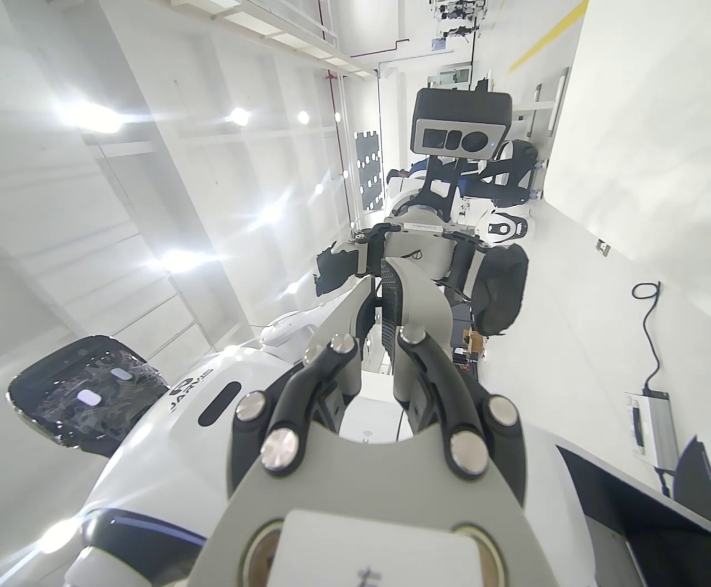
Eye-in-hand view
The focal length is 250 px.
Give the depth of point (114, 160) relative to the camera.
9.0 feet.
how far away is point (163, 291) from the camera in this shot
11.0 feet.
Work out how far point (281, 173) is from the camera's viewpoint.
15.3 feet.
Compute the depth of point (205, 94) in camera coordinates.
11.1 feet.
Compare the depth of point (542, 402) and point (647, 501); which is closer to the camera?
Point (647, 501).
the depth at point (616, 556)?
1.3 feet.
